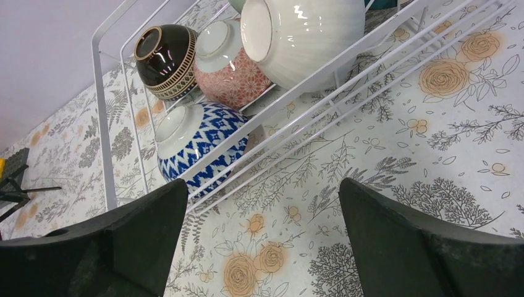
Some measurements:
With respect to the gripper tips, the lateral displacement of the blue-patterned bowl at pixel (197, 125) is 0.064 meters to the left.
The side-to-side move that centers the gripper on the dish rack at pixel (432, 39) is 0.169 meters to the right.
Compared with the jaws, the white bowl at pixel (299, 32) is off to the right.
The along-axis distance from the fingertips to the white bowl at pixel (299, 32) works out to 0.115 meters.
